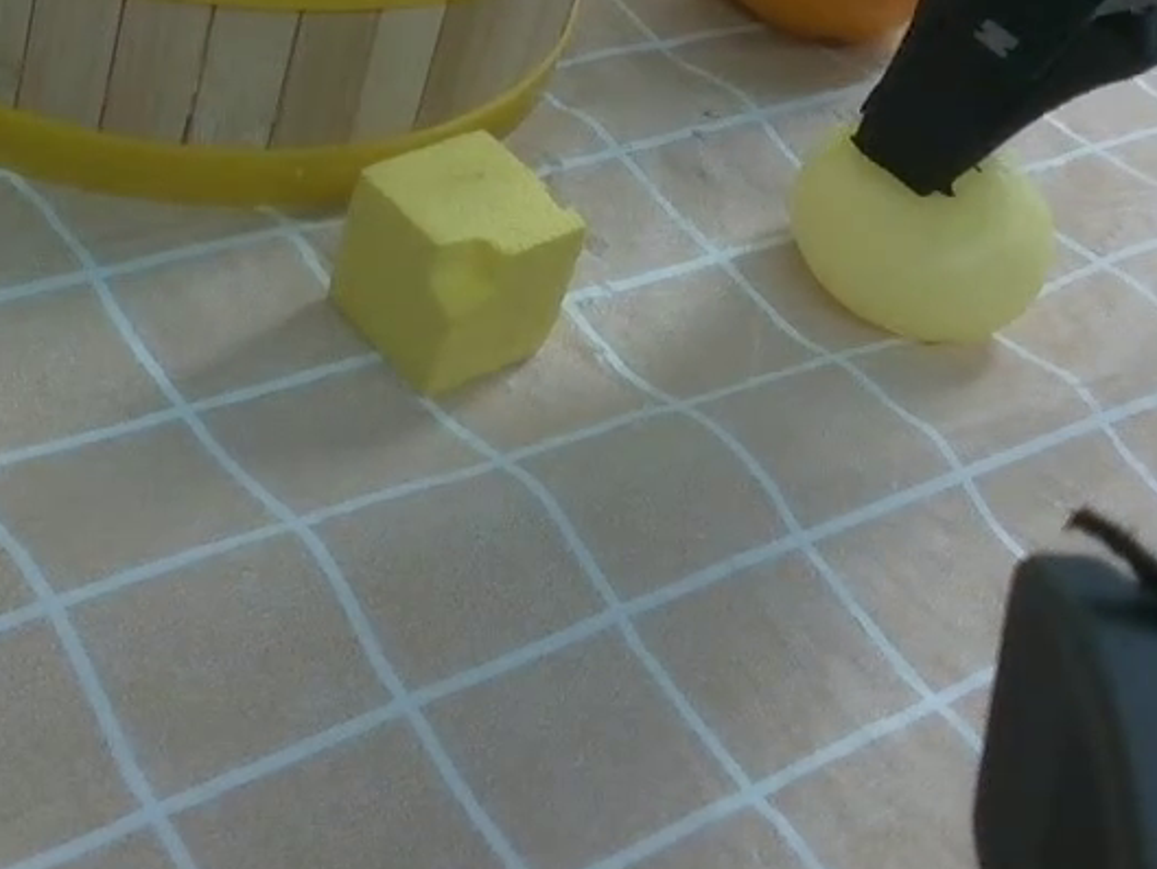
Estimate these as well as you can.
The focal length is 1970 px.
1. How wide do my fingers need to spread to hold the yellow block? Answer in cm. Use a full sentence.
The true width of the yellow block is 5 centimetres.
